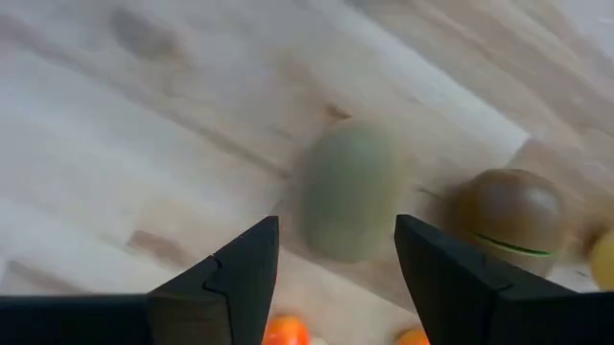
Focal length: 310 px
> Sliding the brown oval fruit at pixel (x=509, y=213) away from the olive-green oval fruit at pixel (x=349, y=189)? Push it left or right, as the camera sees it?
right
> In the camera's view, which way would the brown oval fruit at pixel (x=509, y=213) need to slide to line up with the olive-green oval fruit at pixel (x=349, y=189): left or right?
left
